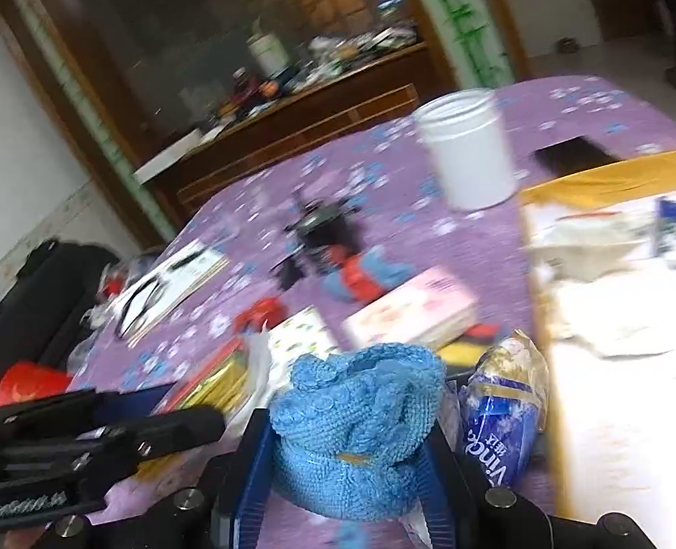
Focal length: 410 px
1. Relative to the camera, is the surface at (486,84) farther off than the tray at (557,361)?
yes
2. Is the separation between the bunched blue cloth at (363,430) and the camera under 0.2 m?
yes
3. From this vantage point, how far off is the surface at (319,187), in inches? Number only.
25.7
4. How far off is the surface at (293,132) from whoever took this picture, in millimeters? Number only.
1353
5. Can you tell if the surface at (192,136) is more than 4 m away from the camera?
no
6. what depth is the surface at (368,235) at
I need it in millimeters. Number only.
458
